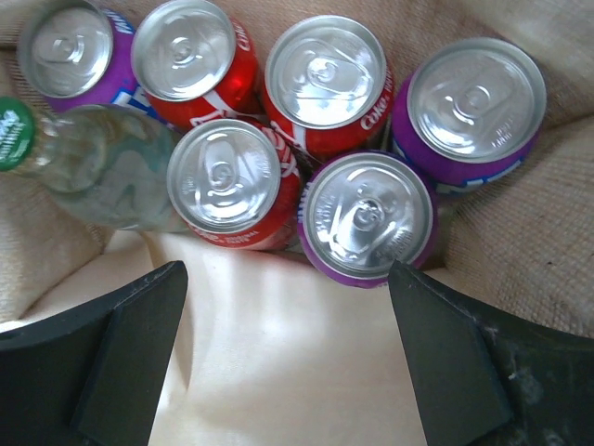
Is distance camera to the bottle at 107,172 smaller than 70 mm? no
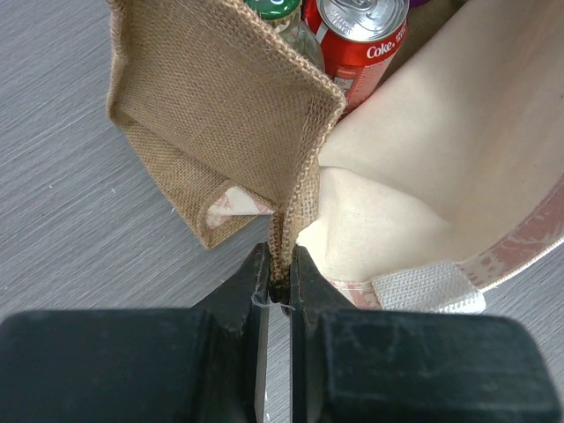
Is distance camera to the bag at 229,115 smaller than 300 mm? yes
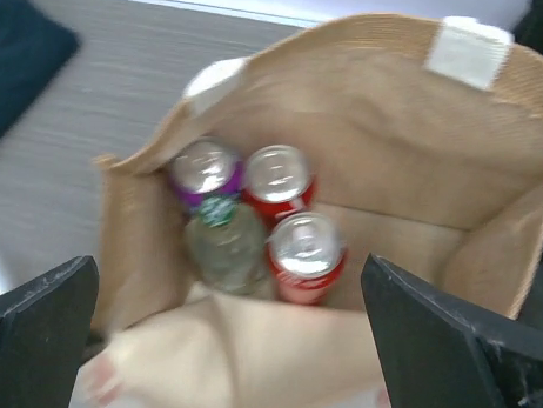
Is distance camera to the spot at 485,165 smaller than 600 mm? yes
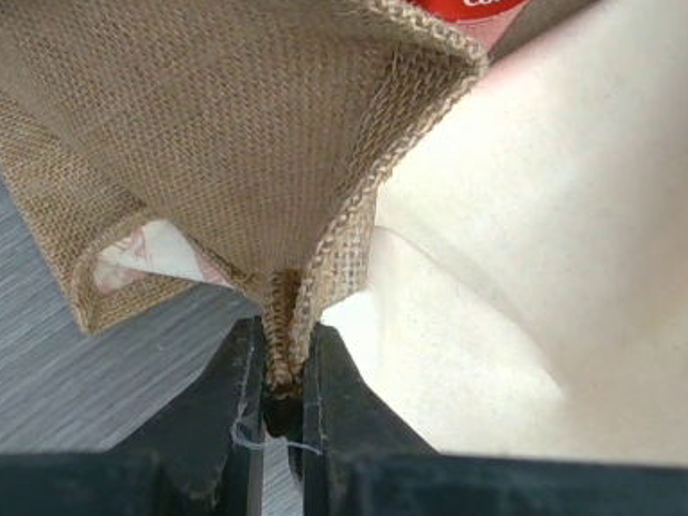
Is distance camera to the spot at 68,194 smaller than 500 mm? yes
